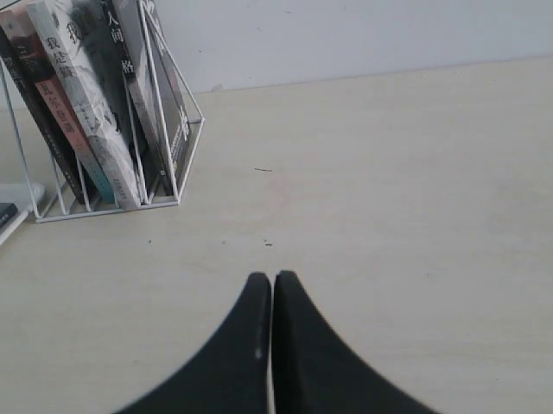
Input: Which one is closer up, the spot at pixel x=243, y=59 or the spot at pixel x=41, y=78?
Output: The spot at pixel x=41, y=78
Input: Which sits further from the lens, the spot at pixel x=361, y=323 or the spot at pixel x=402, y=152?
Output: The spot at pixel x=402, y=152
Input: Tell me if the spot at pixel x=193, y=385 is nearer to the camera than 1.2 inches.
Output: Nope
